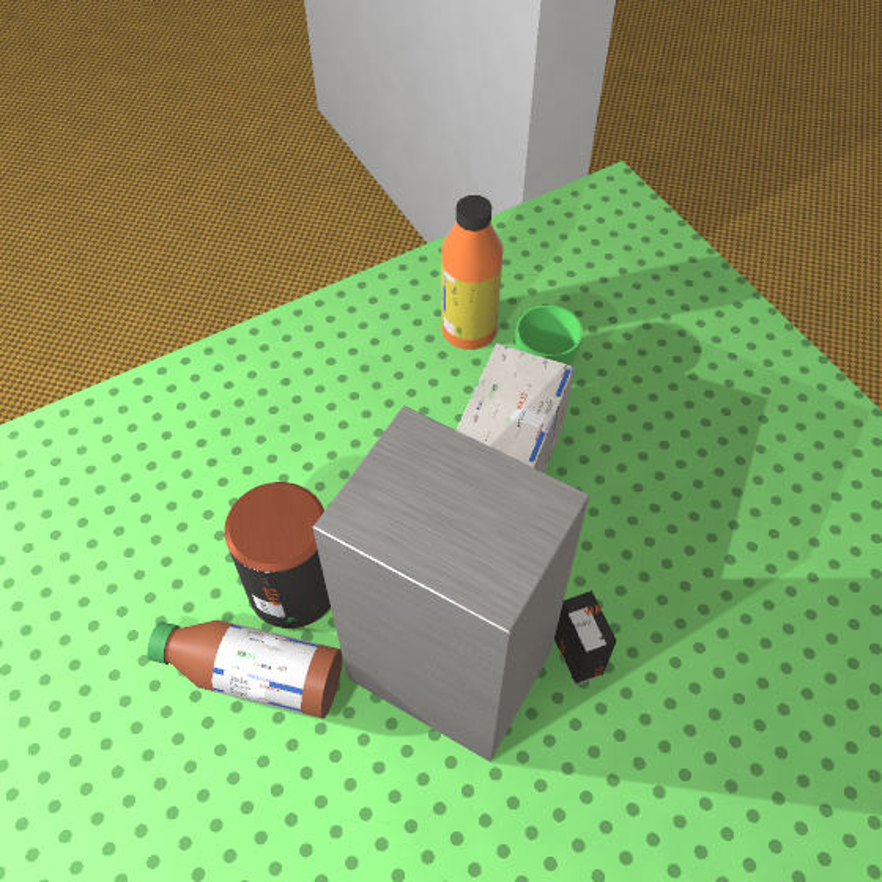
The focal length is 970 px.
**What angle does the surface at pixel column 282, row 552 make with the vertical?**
90°

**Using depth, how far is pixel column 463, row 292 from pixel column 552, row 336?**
10.6 centimeters

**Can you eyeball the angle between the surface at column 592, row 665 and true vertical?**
0°

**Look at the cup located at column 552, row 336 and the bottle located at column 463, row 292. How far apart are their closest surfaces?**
2.8 centimeters

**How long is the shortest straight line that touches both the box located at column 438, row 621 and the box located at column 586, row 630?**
0.7 centimeters

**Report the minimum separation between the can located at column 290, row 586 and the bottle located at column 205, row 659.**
1.5 centimeters

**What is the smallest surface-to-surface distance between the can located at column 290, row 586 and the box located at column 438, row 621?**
4.3 centimeters

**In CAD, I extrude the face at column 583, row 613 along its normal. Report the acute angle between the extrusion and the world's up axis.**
0°

